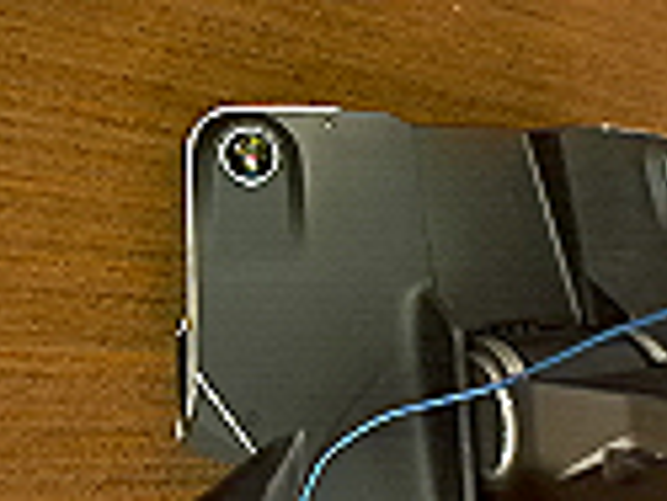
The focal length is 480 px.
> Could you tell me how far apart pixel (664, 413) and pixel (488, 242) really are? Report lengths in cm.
about 28.4 cm
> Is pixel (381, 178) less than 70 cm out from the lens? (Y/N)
Y
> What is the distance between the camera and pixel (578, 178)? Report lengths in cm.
about 54.3 cm
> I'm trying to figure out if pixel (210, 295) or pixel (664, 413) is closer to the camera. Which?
pixel (664, 413)
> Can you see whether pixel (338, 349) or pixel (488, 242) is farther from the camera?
pixel (488, 242)
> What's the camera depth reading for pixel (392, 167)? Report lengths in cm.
about 49.2 cm
